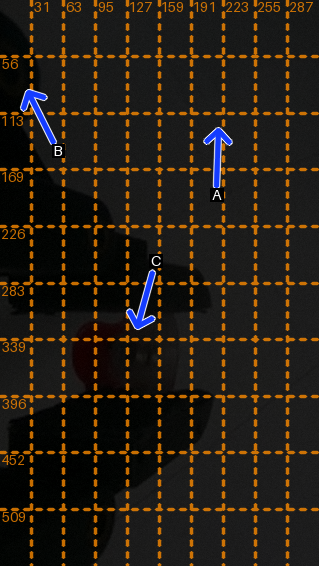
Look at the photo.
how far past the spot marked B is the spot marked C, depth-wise 0.03 meters
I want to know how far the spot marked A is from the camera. 0.21 meters
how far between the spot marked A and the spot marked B 0.16 meters
